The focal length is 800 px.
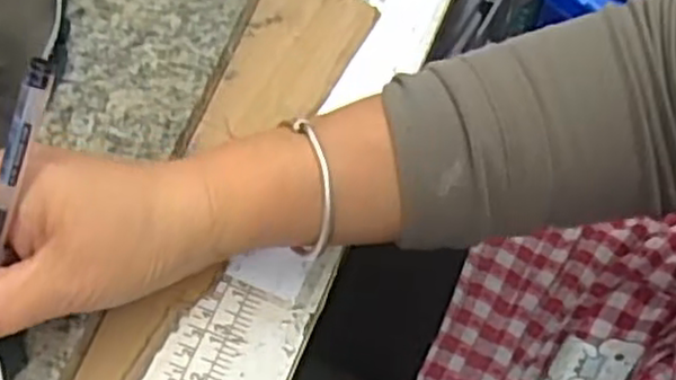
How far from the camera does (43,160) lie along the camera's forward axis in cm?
29.0

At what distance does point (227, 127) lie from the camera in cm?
42.6

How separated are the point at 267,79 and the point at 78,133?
0.111 m

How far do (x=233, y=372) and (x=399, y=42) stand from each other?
221 mm

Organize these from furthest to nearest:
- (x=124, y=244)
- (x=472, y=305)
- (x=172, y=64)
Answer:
(x=472, y=305) > (x=172, y=64) > (x=124, y=244)

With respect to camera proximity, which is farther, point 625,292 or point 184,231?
point 625,292

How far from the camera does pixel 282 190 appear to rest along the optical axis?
1.079 ft

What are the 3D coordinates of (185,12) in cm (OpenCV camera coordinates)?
(-8.4, -9.7, 43.4)

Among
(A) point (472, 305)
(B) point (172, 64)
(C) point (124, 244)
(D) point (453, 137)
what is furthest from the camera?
(A) point (472, 305)

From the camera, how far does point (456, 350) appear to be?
1.481ft

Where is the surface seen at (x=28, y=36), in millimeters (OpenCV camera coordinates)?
(-150, -74, 379)

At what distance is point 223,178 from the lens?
324mm

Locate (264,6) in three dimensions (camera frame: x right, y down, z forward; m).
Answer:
(-0.044, -0.109, 0.473)

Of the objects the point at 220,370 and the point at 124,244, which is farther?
the point at 220,370

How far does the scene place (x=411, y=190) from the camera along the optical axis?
0.336 m

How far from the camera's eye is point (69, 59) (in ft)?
1.340

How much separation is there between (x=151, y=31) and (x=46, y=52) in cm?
6.3

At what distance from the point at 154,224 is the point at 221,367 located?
0.292ft

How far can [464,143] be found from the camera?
0.335m

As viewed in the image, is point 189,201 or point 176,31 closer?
point 189,201

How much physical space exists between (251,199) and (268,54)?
0.503ft

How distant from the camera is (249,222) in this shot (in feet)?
1.077

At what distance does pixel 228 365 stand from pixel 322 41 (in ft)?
0.649
